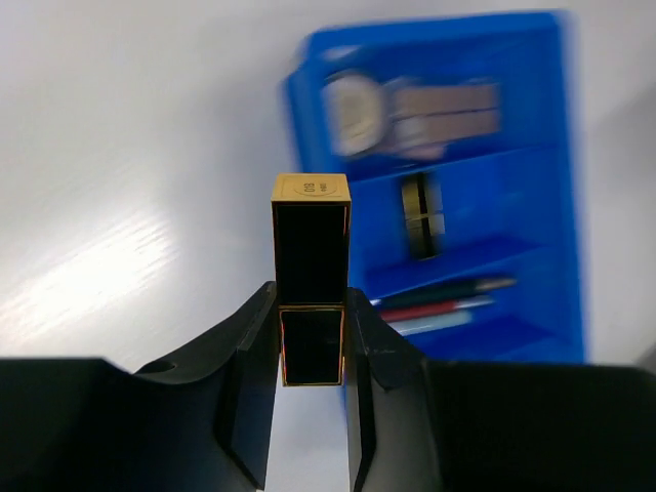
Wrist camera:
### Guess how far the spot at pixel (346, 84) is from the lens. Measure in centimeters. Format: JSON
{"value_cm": 28.0}

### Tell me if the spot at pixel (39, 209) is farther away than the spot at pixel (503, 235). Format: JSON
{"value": false}

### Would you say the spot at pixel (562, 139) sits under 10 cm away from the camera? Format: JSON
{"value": false}

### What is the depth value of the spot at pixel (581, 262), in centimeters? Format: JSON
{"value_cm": 31.3}

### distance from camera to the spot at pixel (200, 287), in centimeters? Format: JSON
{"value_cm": 30.4}

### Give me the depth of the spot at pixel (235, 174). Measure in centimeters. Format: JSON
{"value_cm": 30.1}

